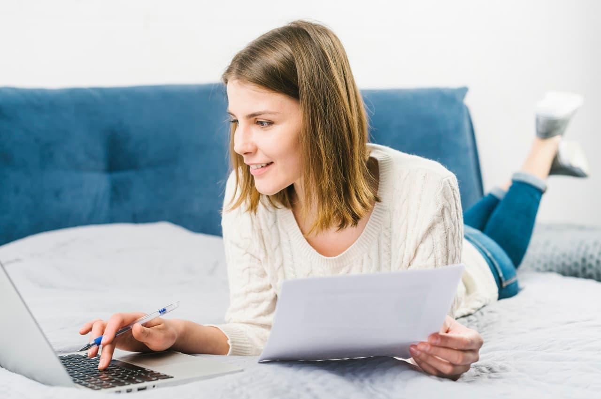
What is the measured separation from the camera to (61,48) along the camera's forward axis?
89.7 inches

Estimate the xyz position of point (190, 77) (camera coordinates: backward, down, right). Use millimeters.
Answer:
(-2453, -448, -402)

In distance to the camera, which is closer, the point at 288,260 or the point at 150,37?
the point at 288,260

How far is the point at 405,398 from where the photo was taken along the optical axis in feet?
2.59

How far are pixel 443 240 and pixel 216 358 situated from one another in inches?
16.0

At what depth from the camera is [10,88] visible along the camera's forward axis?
6.66ft

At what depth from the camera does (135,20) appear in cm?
237

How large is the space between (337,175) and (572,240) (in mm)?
1072

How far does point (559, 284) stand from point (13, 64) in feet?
5.97

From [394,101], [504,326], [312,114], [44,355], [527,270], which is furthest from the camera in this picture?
[394,101]

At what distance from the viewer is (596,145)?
2.76m

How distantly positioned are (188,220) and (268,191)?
1.10 meters

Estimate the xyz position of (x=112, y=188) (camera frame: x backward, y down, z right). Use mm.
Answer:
(-2107, -35, -592)

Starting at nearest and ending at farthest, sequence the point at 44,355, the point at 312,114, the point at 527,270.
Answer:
the point at 44,355
the point at 312,114
the point at 527,270

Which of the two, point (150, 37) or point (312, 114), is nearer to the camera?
point (312, 114)

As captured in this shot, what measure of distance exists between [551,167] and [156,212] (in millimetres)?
1238

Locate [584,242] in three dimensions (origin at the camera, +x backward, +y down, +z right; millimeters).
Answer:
(-1894, 123, 803)

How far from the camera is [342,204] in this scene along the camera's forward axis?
1148mm

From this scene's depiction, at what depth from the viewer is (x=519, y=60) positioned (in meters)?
2.73

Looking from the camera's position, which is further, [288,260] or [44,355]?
[288,260]

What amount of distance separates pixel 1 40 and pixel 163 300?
1.23 metres

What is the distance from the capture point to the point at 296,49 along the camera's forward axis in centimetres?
109

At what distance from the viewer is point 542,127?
6.70 feet
